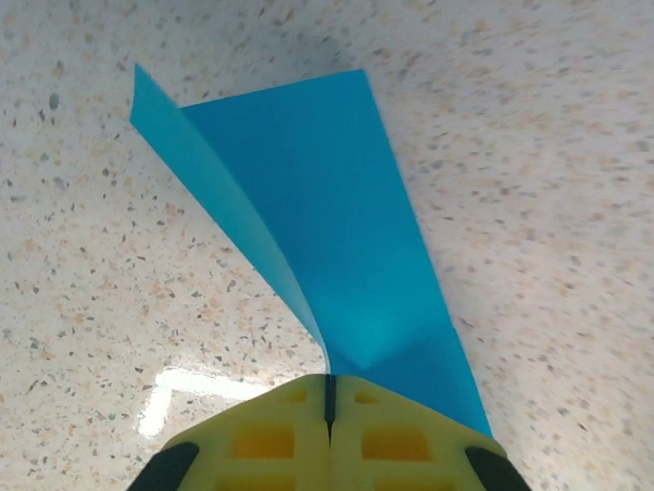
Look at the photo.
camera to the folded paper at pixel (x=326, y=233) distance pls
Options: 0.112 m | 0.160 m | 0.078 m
0.160 m
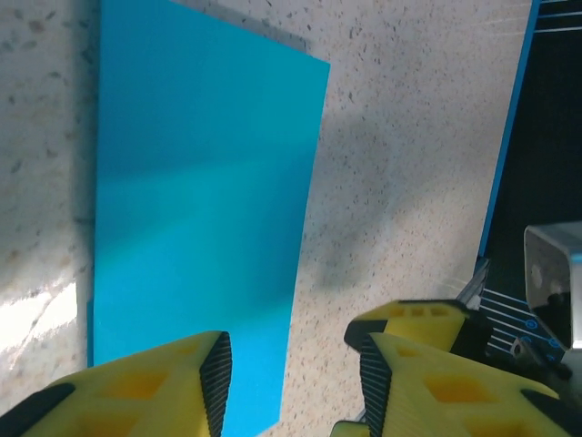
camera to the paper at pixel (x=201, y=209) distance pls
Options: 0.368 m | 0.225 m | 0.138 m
0.138 m
